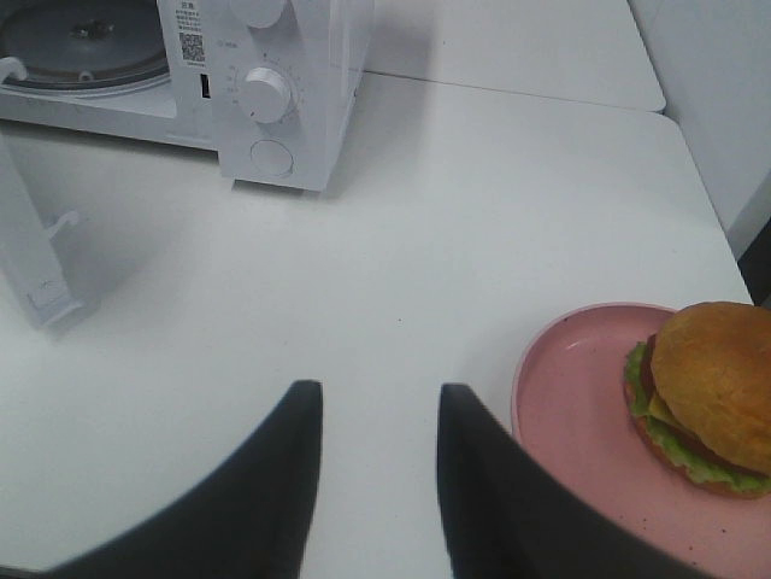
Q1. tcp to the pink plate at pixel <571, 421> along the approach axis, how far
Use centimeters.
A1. around 22.2 cm

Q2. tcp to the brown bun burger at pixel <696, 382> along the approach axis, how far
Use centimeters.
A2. around 17.9 cm

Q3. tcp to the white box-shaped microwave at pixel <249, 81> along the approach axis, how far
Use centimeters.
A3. around 35.1 cm

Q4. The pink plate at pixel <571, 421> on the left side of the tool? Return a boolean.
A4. false

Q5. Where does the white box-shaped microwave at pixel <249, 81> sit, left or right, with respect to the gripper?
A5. left

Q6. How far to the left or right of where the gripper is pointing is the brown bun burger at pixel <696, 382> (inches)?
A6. right by 6.7 in

